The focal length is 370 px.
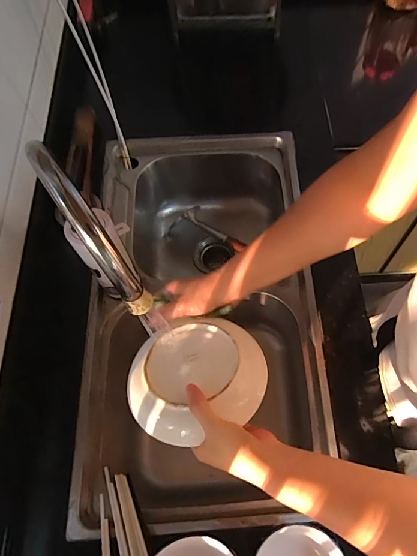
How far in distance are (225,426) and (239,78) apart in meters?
1.047

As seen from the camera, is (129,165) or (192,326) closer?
(192,326)

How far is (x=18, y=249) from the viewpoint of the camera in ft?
2.249

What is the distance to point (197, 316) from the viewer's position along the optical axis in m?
0.490

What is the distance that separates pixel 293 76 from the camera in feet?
3.894

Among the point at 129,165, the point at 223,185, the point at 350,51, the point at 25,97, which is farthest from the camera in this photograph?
the point at 350,51

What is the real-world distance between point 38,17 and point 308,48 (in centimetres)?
72.5

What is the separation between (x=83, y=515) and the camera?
20.49 inches

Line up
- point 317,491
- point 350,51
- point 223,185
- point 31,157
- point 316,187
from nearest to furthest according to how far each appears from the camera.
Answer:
point 317,491
point 31,157
point 316,187
point 223,185
point 350,51

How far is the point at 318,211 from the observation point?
0.438m

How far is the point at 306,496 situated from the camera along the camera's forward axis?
0.324 meters

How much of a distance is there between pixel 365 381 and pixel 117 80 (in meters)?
0.973

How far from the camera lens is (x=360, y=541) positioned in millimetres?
292

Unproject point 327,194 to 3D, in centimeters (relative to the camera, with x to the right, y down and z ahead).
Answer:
(14.3, -9.6, 43.1)

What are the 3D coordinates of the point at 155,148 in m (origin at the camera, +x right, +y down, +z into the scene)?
(-0.106, -0.272, 0.853)

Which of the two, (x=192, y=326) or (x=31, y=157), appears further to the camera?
(x=192, y=326)

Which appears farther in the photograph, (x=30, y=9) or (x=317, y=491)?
(x=30, y=9)

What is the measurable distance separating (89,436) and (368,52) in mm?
1280

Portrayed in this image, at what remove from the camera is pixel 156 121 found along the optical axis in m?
1.173

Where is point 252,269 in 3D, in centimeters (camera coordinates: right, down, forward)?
(6.0, -0.7, 46.6)

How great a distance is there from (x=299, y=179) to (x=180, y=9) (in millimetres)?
500

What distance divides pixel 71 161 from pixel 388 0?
0.869 metres

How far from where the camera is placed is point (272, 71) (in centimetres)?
115.6
